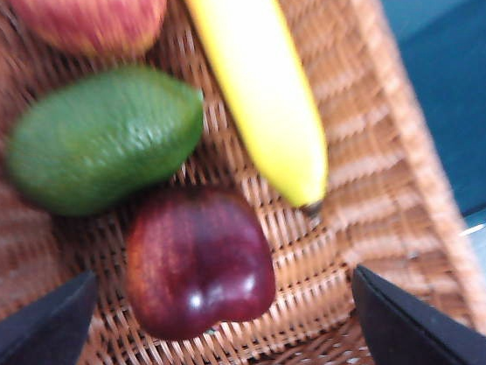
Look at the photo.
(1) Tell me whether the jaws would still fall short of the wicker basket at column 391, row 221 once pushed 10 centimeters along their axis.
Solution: No
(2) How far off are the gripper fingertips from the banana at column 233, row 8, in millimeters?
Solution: About 118 millimeters
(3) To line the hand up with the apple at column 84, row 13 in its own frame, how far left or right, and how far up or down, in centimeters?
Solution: Left by 5.5 centimeters, up by 7.9 centimeters
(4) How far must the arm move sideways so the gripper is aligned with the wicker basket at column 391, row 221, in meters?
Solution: Right by 0.075 meters
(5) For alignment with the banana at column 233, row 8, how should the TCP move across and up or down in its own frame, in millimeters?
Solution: Right by 2 millimeters, up by 82 millimeters
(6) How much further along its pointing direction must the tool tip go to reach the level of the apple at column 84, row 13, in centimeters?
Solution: About 6.1 centimeters
